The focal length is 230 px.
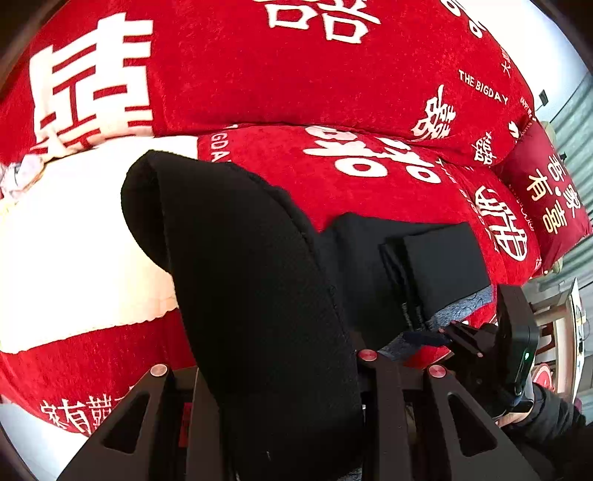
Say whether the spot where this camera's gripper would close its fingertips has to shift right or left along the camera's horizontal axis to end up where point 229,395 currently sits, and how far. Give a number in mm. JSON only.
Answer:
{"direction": "left", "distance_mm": 23}

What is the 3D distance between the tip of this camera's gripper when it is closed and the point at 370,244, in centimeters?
20.0

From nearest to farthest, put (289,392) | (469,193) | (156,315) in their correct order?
(289,392)
(156,315)
(469,193)

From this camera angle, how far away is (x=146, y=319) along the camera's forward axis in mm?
220

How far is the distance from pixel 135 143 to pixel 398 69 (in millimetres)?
580

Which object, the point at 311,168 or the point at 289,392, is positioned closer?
the point at 289,392

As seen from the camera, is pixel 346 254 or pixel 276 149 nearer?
pixel 346 254

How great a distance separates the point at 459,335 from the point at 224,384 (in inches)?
10.18

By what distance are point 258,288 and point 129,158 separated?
0.42 metres

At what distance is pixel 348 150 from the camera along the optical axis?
441mm

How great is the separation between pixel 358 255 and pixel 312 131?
32.1cm

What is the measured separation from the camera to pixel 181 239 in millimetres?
74

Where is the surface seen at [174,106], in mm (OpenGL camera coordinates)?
(-238, 281, -324)

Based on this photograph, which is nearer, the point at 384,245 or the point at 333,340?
the point at 333,340

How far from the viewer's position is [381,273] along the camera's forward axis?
0.940 feet

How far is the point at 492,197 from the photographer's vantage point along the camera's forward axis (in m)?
0.56

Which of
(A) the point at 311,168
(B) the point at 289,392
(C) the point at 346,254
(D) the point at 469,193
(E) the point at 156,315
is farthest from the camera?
(D) the point at 469,193

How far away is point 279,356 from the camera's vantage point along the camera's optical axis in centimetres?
6.6

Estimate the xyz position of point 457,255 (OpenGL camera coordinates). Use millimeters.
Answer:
(251, -4, -298)

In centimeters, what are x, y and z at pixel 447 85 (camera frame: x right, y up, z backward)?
(40.9, 46.1, -39.9)

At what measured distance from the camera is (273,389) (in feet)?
0.21

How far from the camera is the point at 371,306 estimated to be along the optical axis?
0.27 metres

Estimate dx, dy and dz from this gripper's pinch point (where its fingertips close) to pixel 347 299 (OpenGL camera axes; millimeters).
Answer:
(60, -22, -139)

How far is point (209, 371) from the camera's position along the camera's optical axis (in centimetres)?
6.5

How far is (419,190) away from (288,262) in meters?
0.46

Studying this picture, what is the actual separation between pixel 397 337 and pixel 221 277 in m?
0.26

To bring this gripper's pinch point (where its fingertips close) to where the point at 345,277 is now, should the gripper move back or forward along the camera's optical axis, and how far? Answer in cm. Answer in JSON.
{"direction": "forward", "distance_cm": 14.8}
